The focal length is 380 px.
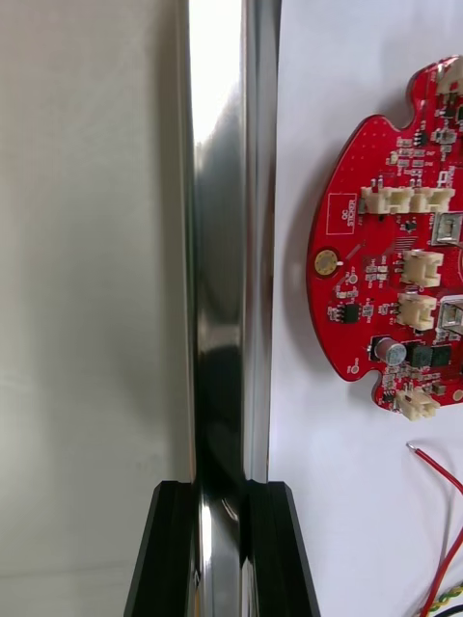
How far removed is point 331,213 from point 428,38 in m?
0.054

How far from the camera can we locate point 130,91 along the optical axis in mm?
91

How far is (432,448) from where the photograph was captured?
13.6 cm

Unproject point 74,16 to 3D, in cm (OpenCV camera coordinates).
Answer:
(-3.3, -6.6, 8.5)

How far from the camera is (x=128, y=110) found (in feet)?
0.301

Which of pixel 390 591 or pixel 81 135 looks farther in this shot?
pixel 390 591

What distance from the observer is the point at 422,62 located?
10.4 cm

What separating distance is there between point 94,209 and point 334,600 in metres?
0.174

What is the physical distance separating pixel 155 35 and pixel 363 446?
14.1 cm

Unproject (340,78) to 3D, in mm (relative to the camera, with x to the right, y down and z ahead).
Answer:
(32, -62, 102)

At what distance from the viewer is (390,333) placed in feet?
0.380

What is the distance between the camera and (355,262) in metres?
0.108

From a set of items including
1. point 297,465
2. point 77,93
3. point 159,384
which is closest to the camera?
point 77,93

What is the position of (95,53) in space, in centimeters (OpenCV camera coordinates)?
(-3.0, -5.9, 8.7)

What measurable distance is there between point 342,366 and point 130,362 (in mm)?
64

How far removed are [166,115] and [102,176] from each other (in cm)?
2.2

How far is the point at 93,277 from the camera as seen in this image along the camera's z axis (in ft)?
0.336

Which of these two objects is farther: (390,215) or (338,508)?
(338,508)

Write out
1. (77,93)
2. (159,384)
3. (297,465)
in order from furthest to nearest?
(297,465)
(159,384)
(77,93)

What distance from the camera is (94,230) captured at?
0.099m

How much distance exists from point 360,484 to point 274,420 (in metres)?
0.041

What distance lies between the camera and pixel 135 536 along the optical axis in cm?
13.0

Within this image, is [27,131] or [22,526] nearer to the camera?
[27,131]
